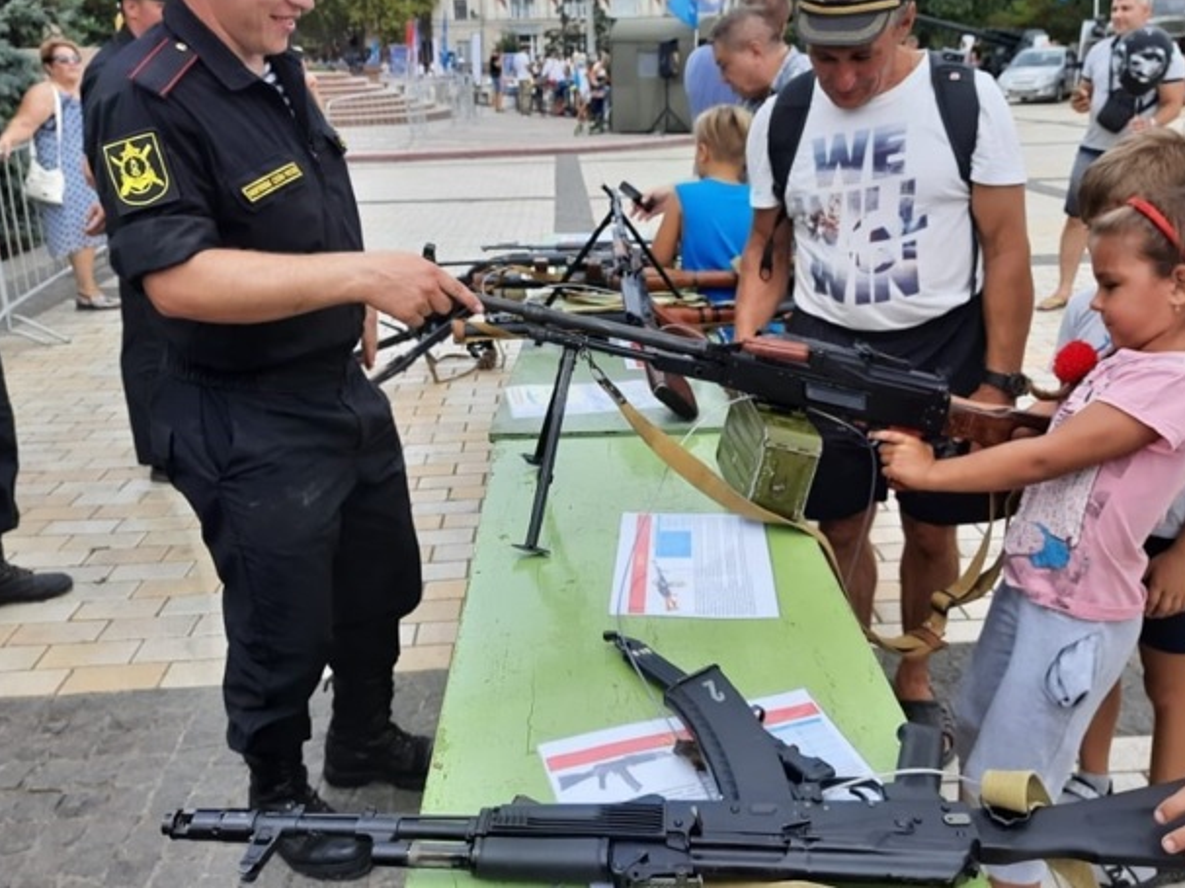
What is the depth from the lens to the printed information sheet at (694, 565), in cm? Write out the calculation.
Edge pixels: (614, 565), (771, 565)
Real size parallel to the image plane ≈ 33.8 cm
Apparent size = 771 - 614 = 157 px
Focal length ≈ 1050 px
Distance = focal length * real size / apparent size = 1050 * 33.8 / 157 = 226.1 cm
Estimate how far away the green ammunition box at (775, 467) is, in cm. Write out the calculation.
Edge pixels: (717, 443), (815, 474)
Real size parallel to the image plane ≈ 22.0 cm
Apparent size = sqrt((815 - 717)^2 + (474 - 443)^2) = 103 px
Distance = focal length * real size / apparent size = 1050 * 22.0 / 103 = 224.3 cm
